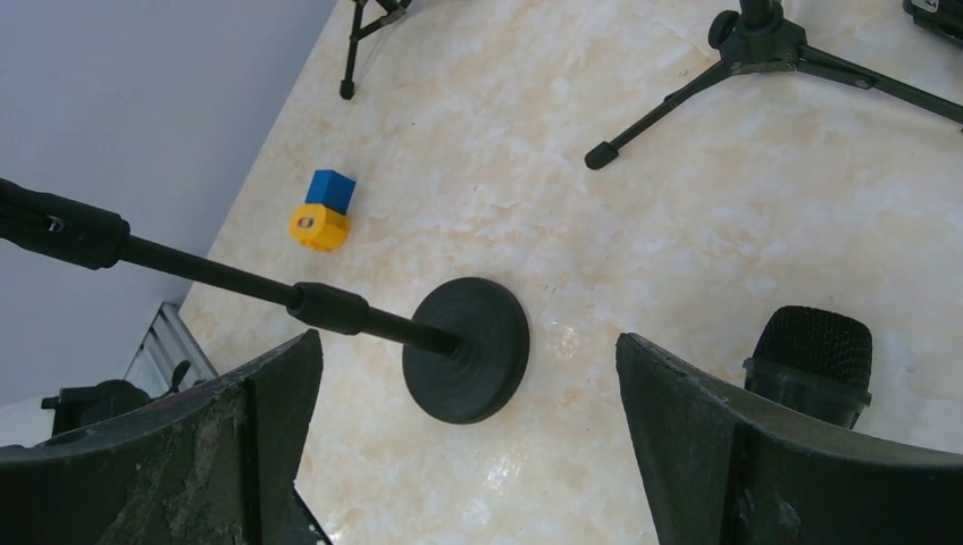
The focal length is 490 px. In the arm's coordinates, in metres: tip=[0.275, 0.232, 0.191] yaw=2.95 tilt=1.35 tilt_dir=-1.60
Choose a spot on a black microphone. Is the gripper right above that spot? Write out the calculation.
Black microphone: at (807, 366)
Going straight down, the gripper lands at: (651, 417)
Gap right in the image ~ 0.083 m
Gap up in the image ~ 0.009 m
Image right, in the arm's axes = (cos(yaw), sin(yaw)) = (cos(2.95), sin(2.95)) = (-0.982, 0.190)
Image up, in the arm's axes = (-sin(yaw), cos(yaw)) = (-0.190, -0.982)
Move = gap right * image right + gap up * image up = 0.083 * (-0.982, 0.190) + 0.009 * (-0.190, -0.982) = (-0.083, 0.007) m
New position = tip + move = (0.275, 0.232) + (-0.083, 0.007) = (0.192, 0.239) m
Distance to move = sqrt((-0.083)**2 + 0.007**2) = 0.083 m
Lined up (within 0.02 m)? 0.083 >= 0.02, so no
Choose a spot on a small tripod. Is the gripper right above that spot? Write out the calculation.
Small tripod: at (760, 44)
Going straight down, the gripper lands at: (651, 417)
Gap right in the image ~ 0.103 m
Gap up in the image ~ 0.186 m
Image right, in the arm's axes = (cos(yaw), sin(yaw)) = (cos(2.95), sin(2.95)) = (-0.982, 0.190)
Image up, in the arm's axes = (-sin(yaw), cos(yaw)) = (-0.190, -0.982)
Move = gap right * image right + gap up * image up = 0.103 * (-0.982, 0.190) + 0.186 * (-0.190, -0.982) = (-0.136, -0.163) m
New position = tip + move = (0.275, 0.232) + (-0.136, -0.163) = (0.139, 0.069) m
Distance to move = sqrt((-0.136)**2 + (-0.163)**2) = 0.212 m
Lined up (within 0.02 m)? 0.212 >= 0.02, so no
